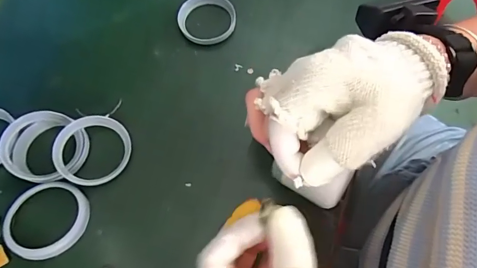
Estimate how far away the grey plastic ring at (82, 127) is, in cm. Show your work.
Opposite edges: (52, 150), (131, 150)
Real size ~ 6.9 cm
Size in the image = 131 - 52 = 79 px
Focal length ~ 380 px
Depth = focal length * real size / size in the image = 380 * 6.9 / 79 = 33.2 cm
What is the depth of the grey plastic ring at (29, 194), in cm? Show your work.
Opposite edges: (3, 220), (89, 220)
Real size ~ 6.8 cm
Size in the image = 89 - 3 = 86 px
Depth = focal length * real size / size in the image = 380 * 6.8 / 86 = 30.0 cm
